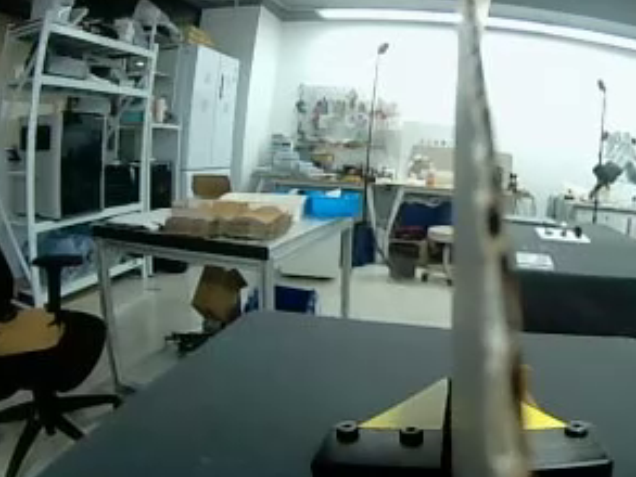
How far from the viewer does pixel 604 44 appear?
153.00 inches

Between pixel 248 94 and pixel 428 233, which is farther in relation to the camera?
pixel 248 94

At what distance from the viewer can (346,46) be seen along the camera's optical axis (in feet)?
15.378

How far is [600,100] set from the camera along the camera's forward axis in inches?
156.84

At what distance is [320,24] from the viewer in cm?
473.1

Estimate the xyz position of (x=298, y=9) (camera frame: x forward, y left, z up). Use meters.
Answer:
(4.487, 0.343, 2.409)

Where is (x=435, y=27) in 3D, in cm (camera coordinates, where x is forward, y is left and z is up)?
(442.2, -114.7, 228.3)

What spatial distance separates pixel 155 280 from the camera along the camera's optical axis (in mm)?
3377

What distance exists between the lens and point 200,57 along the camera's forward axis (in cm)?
359.8

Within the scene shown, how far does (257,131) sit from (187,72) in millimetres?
1243

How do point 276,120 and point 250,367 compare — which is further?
point 276,120

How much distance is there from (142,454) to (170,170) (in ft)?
11.551

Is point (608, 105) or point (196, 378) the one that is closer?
point (196, 378)

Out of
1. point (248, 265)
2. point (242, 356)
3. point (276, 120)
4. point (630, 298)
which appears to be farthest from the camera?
point (276, 120)

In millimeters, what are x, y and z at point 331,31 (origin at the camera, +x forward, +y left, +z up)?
(4710, -35, 2266)

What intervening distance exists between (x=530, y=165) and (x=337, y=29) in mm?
2594

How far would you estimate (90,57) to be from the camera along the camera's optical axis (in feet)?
9.021

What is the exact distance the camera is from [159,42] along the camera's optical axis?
3.362m

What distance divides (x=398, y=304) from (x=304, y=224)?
5.019 feet

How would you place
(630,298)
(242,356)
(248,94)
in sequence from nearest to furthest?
(242,356) → (630,298) → (248,94)

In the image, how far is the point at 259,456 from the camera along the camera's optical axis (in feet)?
1.310

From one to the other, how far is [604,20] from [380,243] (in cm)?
314.7

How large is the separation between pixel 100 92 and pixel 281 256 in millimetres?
2130
